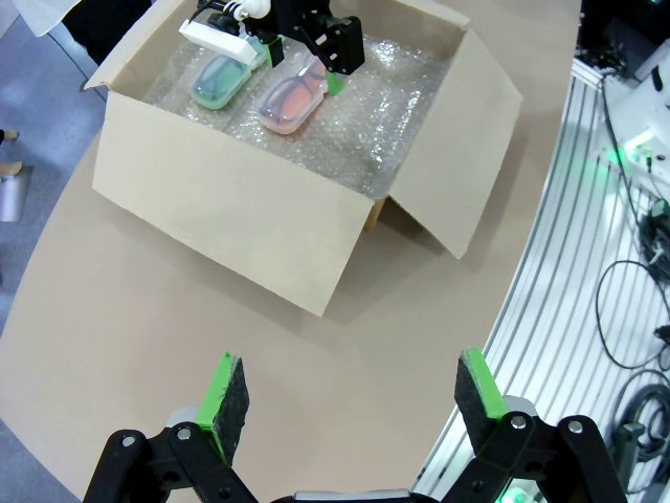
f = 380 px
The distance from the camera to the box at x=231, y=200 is 37.1 cm.
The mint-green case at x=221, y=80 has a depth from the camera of 43.6 cm.
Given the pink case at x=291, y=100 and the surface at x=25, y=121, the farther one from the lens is the surface at x=25, y=121.
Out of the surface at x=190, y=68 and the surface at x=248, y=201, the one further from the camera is the surface at x=190, y=68.
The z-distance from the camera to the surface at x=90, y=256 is 42.5 cm.
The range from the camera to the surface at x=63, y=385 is 39.0 cm.
